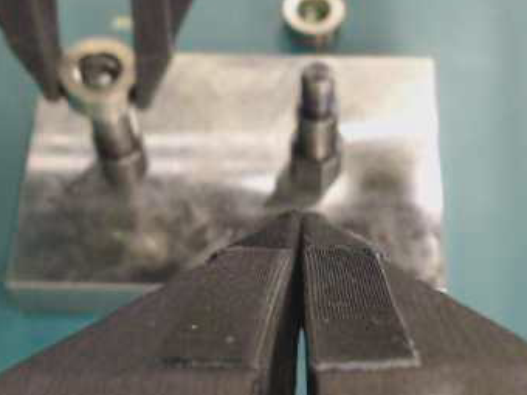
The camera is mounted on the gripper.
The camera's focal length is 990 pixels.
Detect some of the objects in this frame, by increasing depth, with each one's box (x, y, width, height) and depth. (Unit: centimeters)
1. metal bolt: [290, 62, 51, 133], 33.3 cm
2. silver metal block: [6, 54, 439, 259], 35.4 cm

